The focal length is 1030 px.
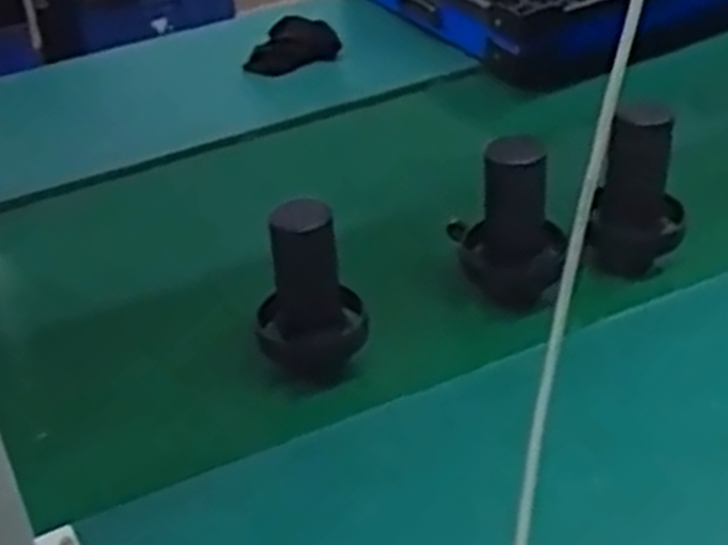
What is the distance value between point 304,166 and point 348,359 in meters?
0.456

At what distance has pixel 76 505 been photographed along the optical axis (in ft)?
3.246

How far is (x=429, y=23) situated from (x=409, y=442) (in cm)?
84.9

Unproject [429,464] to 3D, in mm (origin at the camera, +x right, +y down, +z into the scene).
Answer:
(50, 150, 821)

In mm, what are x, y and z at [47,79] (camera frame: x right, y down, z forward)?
(-473, -289, 1496)

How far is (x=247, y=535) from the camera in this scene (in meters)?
0.815

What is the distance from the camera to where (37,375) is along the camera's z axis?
39.55 inches

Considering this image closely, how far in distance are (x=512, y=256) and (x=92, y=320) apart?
0.425 meters

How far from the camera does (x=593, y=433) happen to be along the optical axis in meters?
0.815

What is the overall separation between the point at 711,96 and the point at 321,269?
95.6cm

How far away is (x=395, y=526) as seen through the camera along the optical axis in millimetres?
804

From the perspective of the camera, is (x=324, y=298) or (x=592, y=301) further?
(x=592, y=301)

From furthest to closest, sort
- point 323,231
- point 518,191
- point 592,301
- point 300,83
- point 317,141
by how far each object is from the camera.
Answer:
point 300,83
point 317,141
point 592,301
point 518,191
point 323,231

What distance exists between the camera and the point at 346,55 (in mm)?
1476

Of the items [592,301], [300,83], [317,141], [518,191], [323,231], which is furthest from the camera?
[300,83]

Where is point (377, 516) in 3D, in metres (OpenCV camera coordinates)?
(0.009, 0.189, 0.808)

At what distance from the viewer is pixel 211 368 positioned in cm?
106.4

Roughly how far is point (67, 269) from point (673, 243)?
0.753 m

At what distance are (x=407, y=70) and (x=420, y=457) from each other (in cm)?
82.3

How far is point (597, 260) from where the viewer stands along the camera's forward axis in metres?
1.059

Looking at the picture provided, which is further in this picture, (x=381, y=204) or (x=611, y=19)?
(x=611, y=19)

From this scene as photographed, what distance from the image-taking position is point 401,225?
1119 millimetres

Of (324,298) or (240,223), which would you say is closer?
(324,298)
